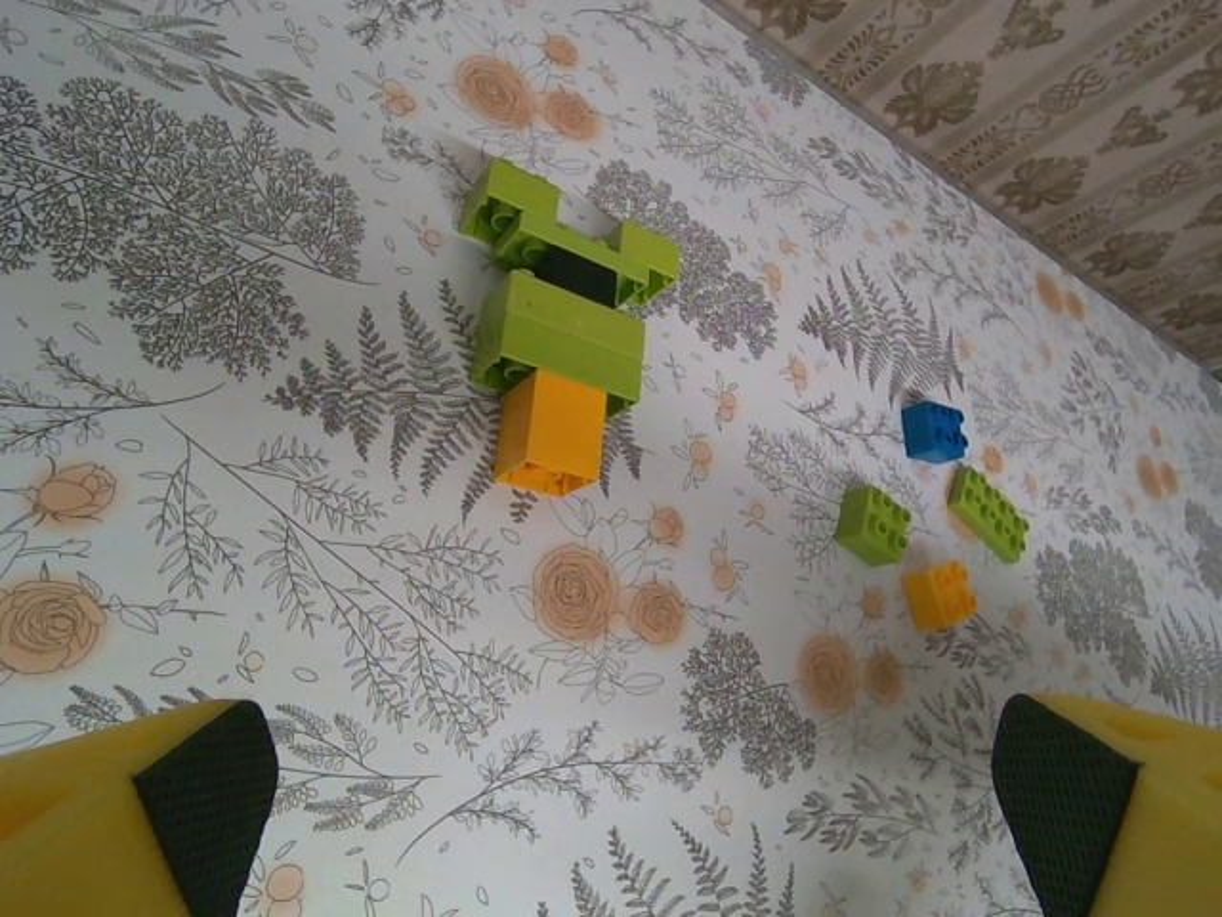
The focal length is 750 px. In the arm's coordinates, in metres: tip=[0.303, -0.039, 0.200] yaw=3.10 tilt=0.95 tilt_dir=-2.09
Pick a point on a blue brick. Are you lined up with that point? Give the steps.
Blue brick: at (934, 430)
Where the gripper would land, going straight down: (317, 736)
Offset right in the image ≈ 0.325 m
Offset up in the image ≈ 0.169 m
Image right, in the arm's axes = (cos(yaw), sin(yaw)) = (cos(3.10), sin(3.10)) = (-0.999, 0.042)
Image up, in the arm's axes = (-sin(yaw), cos(yaw)) = (-0.042, -0.999)
Move = offset right × image right + offset up × image up = 0.325 × (-0.999, 0.042) + 0.169 × (-0.042, -0.999) = (-0.332, -0.155) m
Target = tip + move = (0.303, -0.039) + (-0.332, -0.155) = (-0.029, -0.194) m
Distance to move = √((-0.332)² + (-0.155)²) = 0.366 m
Lined up (within 0.02 m)? 0.366 ≥ 0.02, so no
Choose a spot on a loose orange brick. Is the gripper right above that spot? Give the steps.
Loose orange brick: at (938, 595)
Where the gripper would land, going straight down: (317, 736)
Offset right in the image ≈ 0.310 m
Offset up in the image ≈ 0.069 m
Image right, in the arm's axes = (cos(yaw), sin(yaw)) = (cos(3.10), sin(3.10)) = (-0.999, 0.042)
Image up, in the arm's axes = (-sin(yaw), cos(yaw)) = (-0.042, -0.999)
Move = offset right × image right + offset up × image up = 0.310 × (-0.999, 0.042) + 0.069 × (-0.042, -0.999) = (-0.313, -0.056) m
Target = tip + move = (0.303, -0.039) + (-0.313, -0.056) = (-0.010, -0.095) m
Distance to move = √((-0.313)² + (-0.056)²) = 0.318 m
Lined up (within 0.02 m)? 0.318 ≥ 0.02, so no
